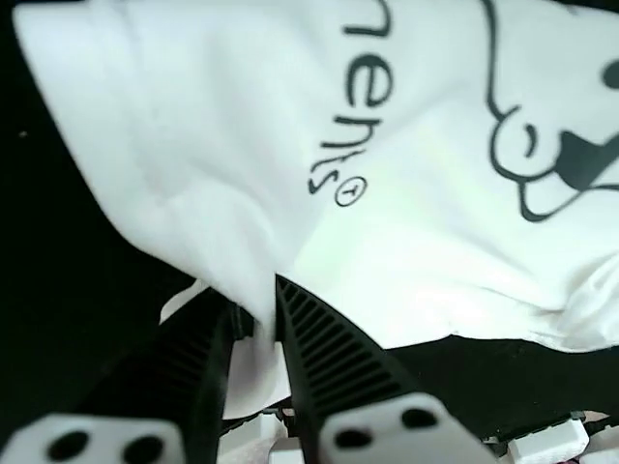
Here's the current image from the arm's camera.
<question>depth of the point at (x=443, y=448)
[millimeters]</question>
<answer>70 millimetres</answer>
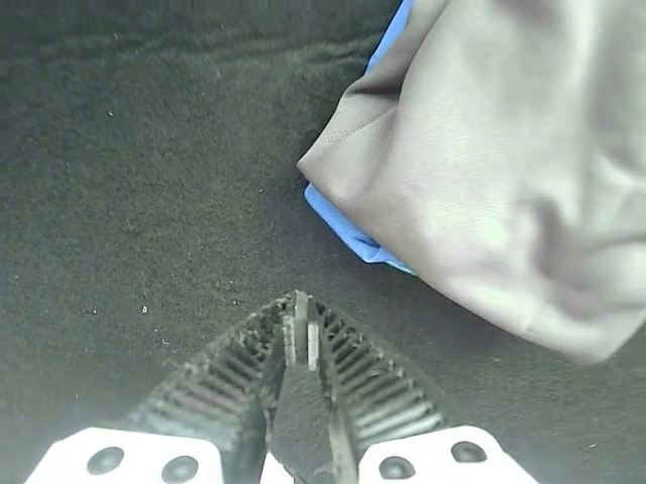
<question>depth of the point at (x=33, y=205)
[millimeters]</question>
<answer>240 millimetres</answer>
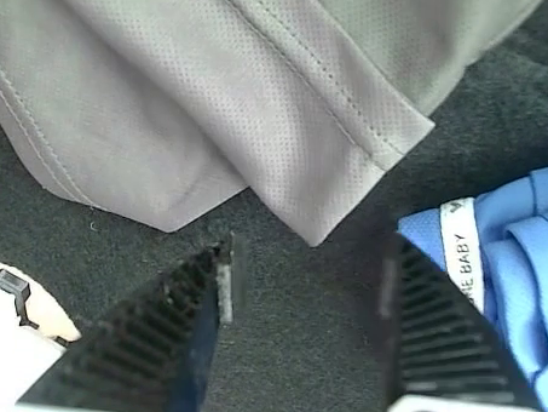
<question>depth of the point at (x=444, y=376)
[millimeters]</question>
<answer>89 millimetres</answer>
